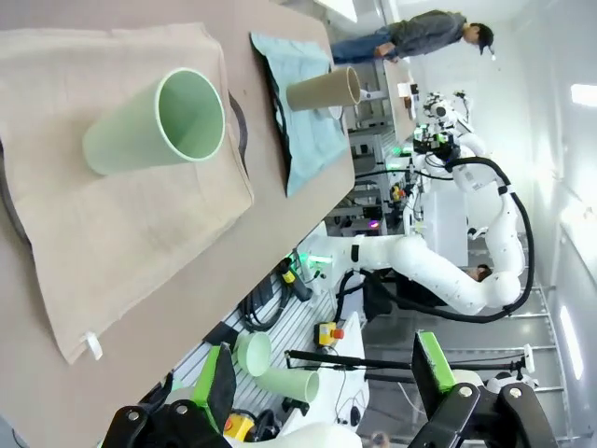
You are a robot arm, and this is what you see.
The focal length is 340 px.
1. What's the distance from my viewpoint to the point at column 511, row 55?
Close to 3.33 m.
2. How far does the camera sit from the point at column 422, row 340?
Looks like 0.12 m.
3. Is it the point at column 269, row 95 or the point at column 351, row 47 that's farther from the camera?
The point at column 351, row 47 is further away.
